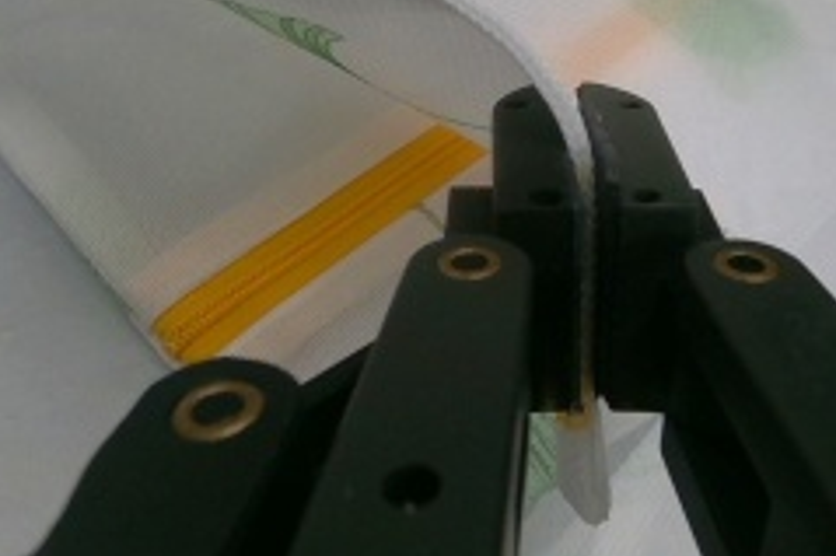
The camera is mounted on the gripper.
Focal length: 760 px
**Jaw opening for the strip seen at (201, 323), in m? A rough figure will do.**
About 0.01 m across.

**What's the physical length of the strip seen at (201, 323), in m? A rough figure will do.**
It measures roughly 0.07 m.

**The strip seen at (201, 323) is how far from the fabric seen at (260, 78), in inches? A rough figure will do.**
Around 2 in, point to point.

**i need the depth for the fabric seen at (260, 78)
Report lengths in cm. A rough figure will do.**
16 cm or so.

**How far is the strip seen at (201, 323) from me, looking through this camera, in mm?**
Approximately 138 mm.

